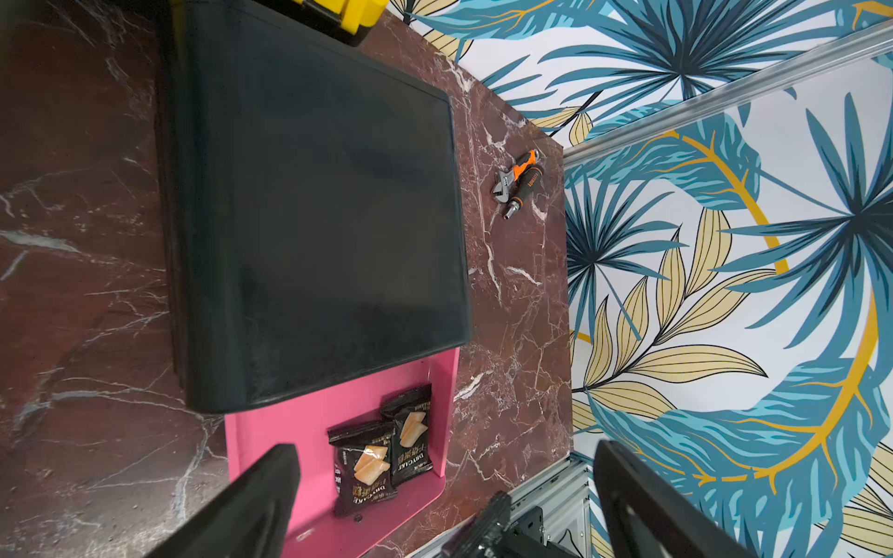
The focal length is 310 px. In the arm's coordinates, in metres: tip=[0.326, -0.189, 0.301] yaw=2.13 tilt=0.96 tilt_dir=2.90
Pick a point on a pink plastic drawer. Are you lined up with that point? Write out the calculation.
Pink plastic drawer: at (296, 421)
Spot straight below the gripper: (308, 399)
Gap right in the picture: about 0.018 m (measured in the arm's xy plane; from this camera angle, the point appears left of the landing spot)
Gap up in the picture: about -0.026 m
Picture right, in the arm's axes = (cos(yaw), sin(yaw)) = (cos(2.13), sin(2.13)) = (-0.531, 0.848)
Picture up, in the arm's axes = (-sin(yaw), cos(yaw)) = (-0.848, -0.531)
Move = gap right * picture right + gap up * picture up = 0.018 * (-0.531, 0.848) + (-0.026) * (-0.848, -0.531) = (0.012, 0.029) m
Target = tip + move = (0.326, -0.189) + (0.012, 0.029) = (0.338, -0.160) m
Distance to move = sqrt(0.012^2 + 0.029^2) = 0.031 m
Lined up (within 0.02 m)? 0.031 >= 0.02, so no
